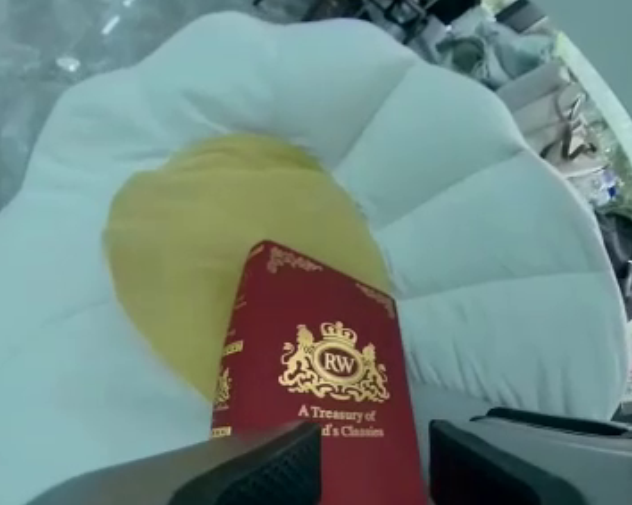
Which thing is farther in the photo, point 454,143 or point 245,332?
point 454,143

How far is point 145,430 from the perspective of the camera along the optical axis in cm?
18.3

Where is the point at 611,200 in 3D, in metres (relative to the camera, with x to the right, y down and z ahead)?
(0.801, -0.183, 0.481)

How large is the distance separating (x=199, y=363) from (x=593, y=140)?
3.580 ft

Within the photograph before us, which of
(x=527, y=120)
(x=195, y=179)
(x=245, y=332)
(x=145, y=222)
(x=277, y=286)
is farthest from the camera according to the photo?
(x=527, y=120)

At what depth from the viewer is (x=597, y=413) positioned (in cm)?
18.2

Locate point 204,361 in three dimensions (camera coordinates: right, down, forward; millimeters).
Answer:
(-102, 93, 226)

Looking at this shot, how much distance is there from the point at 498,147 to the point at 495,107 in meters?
0.080

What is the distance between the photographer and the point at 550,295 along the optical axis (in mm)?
272

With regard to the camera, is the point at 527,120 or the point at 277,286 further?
the point at 527,120

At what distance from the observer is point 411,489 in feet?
0.513

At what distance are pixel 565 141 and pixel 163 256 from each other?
2.906ft

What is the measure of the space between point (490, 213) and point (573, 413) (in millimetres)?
303

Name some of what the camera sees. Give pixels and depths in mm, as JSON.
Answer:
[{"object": "book", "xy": [325, 411], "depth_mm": 176}]

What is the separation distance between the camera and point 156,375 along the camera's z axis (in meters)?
0.208

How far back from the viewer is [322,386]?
7.38 inches

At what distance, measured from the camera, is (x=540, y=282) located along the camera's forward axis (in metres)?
0.287

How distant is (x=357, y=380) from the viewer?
205 millimetres
